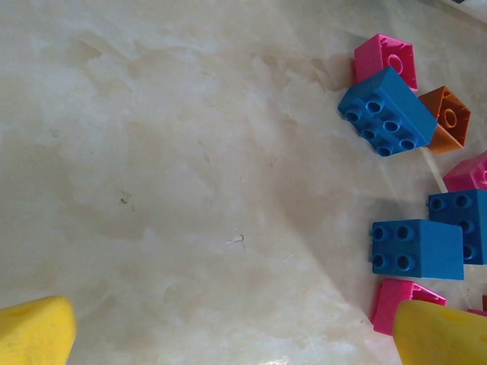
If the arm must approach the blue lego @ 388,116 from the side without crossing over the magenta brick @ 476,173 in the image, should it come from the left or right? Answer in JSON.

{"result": "left"}

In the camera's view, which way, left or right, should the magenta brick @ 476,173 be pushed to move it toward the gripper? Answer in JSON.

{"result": "left"}

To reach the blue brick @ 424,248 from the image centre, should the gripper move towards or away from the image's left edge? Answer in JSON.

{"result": "away from"}

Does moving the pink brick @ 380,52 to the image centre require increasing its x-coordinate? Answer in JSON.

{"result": "no"}

